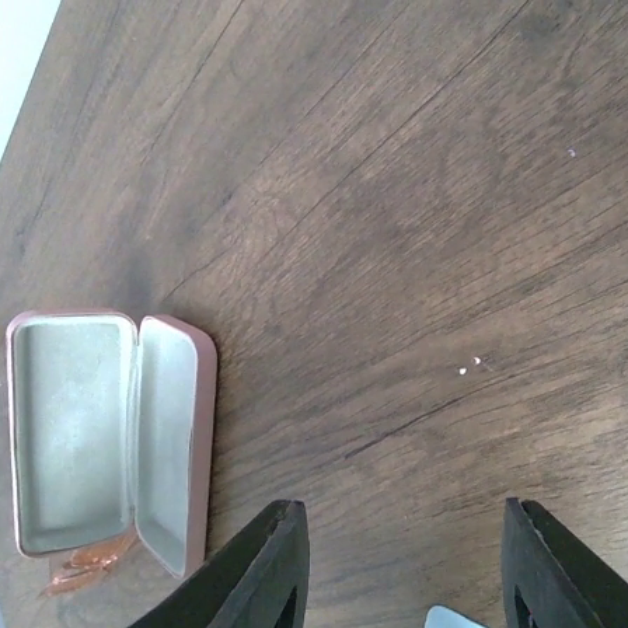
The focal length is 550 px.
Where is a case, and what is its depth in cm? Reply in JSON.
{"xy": [110, 398], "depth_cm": 36.2}
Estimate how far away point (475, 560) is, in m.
0.223
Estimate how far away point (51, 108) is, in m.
0.441
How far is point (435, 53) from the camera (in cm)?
21.1
